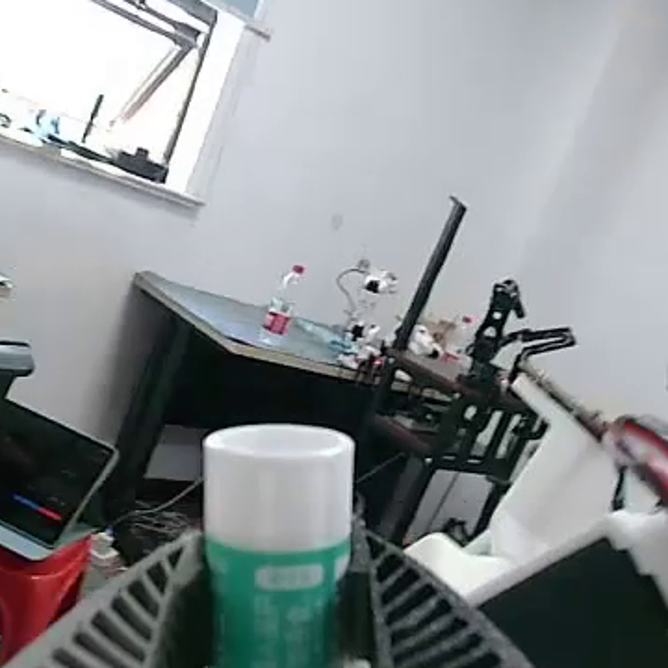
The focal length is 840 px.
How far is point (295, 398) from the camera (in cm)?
277.7
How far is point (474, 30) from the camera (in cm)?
278.6
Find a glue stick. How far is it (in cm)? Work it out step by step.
Pixel: (277, 477)
Endpoints: (216, 627), (336, 627)
Apparent span = 336 - 216 = 120 px
Real span ≈ 1.7 cm
Depth = focal length * real span / apparent span = 840 * 1.7 / 120 = 11.9 cm
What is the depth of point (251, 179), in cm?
263.7
